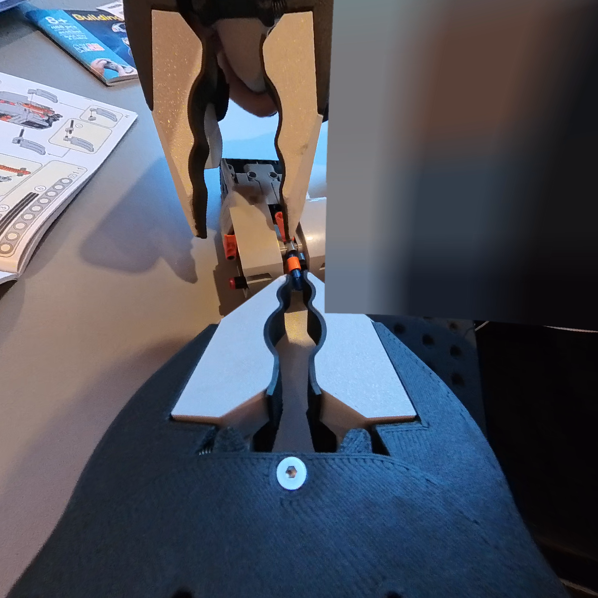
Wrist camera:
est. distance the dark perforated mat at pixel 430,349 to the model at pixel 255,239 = 144 millimetres
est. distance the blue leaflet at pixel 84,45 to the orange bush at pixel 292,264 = 337 millimetres
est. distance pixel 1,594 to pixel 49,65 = 385 millimetres
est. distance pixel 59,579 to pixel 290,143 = 157 millimetres
